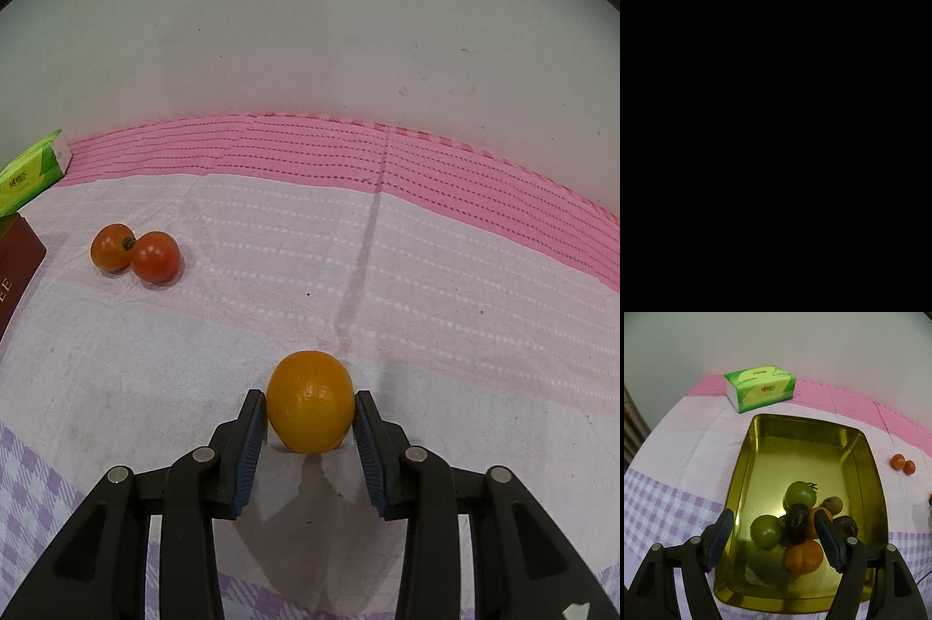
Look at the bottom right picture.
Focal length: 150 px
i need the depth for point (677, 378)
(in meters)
Estimated at 0.409 m.
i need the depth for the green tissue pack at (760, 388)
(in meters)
Estimated at 0.252 m.
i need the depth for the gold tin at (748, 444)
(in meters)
Estimated at 0.191 m.
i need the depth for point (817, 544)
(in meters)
Estimated at 0.132 m.
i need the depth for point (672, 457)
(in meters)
Estimated at 0.209 m.
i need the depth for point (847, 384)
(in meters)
Estimated at 0.357 m.
